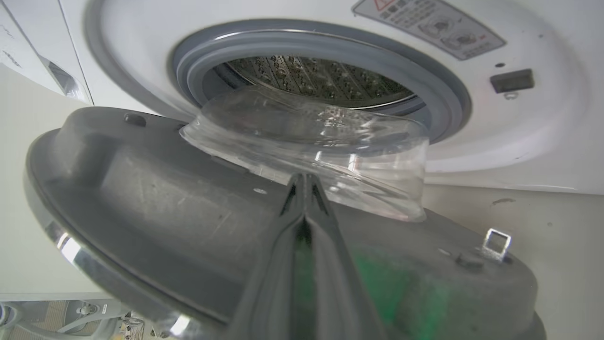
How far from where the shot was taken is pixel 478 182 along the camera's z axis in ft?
1.53

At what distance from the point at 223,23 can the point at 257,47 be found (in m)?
0.03

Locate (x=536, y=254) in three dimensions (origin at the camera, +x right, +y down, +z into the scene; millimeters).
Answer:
(481, 174, 448)

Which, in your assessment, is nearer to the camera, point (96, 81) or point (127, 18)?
point (127, 18)

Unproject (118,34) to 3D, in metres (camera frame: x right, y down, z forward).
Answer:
(-0.142, -0.105, 0.178)

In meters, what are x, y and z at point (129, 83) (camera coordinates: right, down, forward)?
(-0.204, -0.102, 0.275)

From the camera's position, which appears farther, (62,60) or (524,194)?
(524,194)

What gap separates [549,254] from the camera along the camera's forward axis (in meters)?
0.43

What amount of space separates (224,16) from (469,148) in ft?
1.03

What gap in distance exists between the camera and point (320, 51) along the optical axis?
0.17 meters

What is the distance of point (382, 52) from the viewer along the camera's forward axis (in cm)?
15.9

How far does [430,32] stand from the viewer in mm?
134

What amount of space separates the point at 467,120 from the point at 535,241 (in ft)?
1.41

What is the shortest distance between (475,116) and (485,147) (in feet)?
0.27

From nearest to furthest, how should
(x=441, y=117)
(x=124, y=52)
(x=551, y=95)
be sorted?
(x=551, y=95) → (x=124, y=52) → (x=441, y=117)

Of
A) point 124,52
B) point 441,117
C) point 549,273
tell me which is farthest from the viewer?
point 549,273

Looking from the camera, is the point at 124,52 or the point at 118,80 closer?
the point at 124,52

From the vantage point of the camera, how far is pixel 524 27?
0.11m

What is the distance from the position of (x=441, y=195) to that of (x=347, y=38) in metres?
0.58

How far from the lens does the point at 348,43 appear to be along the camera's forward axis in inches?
6.16

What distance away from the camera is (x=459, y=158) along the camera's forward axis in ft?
1.09

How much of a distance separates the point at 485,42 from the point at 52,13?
0.28m

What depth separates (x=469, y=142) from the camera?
0.28m
